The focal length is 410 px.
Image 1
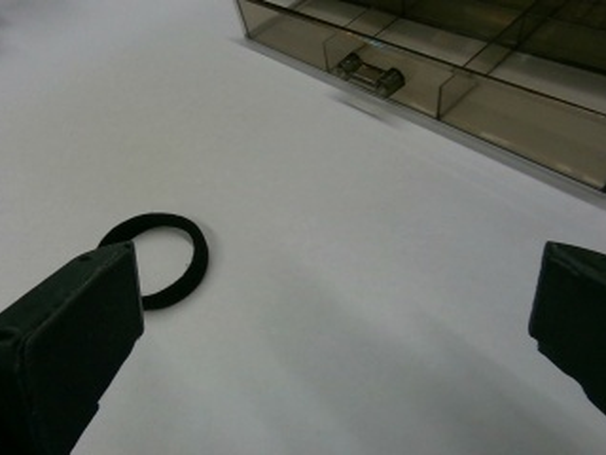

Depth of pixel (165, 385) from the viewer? 13.5 centimetres from the camera.
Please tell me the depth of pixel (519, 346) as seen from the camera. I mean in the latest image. Close to 12.4 centimetres.
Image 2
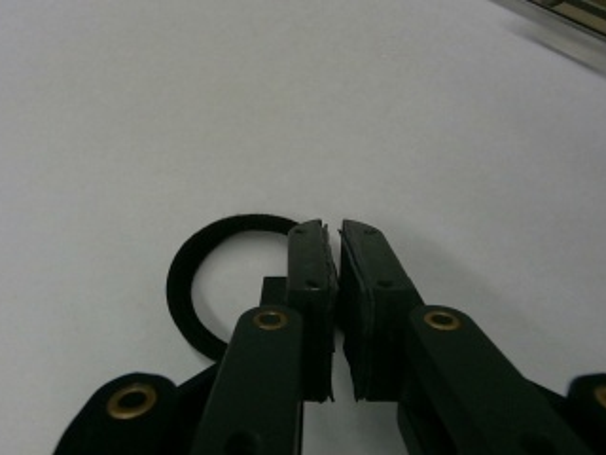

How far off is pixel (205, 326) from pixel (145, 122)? Around 9.2 centimetres.
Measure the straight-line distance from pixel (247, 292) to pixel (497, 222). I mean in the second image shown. 7.3 centimetres
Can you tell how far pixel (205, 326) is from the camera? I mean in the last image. I'd say 10.9 centimetres.
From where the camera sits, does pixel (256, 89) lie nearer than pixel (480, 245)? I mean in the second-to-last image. no
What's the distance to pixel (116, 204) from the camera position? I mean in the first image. 19.4 centimetres or so.
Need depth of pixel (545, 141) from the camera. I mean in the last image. Depth: 12.5 centimetres.
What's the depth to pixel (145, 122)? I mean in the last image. 15.9 centimetres, roughly.
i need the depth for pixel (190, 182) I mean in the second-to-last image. It's about 19.4 centimetres away.
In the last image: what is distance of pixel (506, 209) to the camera About 11.7 centimetres from the camera.
